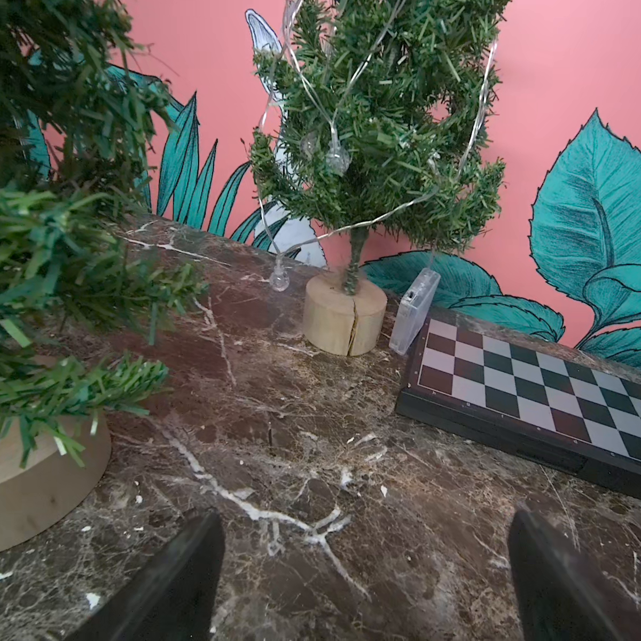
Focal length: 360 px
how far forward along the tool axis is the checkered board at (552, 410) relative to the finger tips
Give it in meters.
Around 0.215 m to go.
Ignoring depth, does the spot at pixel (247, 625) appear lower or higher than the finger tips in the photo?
The spot at pixel (247, 625) is lower in the photo.
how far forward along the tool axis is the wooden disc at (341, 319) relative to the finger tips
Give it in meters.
Around 0.280 m to go.
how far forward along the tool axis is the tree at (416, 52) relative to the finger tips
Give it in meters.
Around 0.245 m to go.
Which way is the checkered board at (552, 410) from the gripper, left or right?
right
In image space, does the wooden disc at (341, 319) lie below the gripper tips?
No.
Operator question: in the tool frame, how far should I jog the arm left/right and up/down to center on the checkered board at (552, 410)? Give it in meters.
You'd move 0.182 m to the right and 0.131 m down.
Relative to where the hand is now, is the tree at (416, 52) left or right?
I'm going with right.
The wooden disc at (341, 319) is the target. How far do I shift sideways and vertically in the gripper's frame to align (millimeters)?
To line the gripper up with the wooden disc at (341, 319) in its own frame, it should move 22 mm to the left and 72 mm down.
